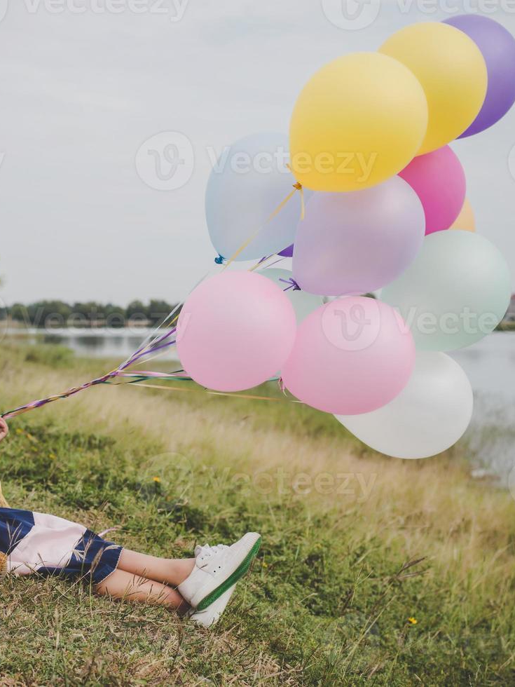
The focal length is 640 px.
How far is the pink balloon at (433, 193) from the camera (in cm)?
267.8
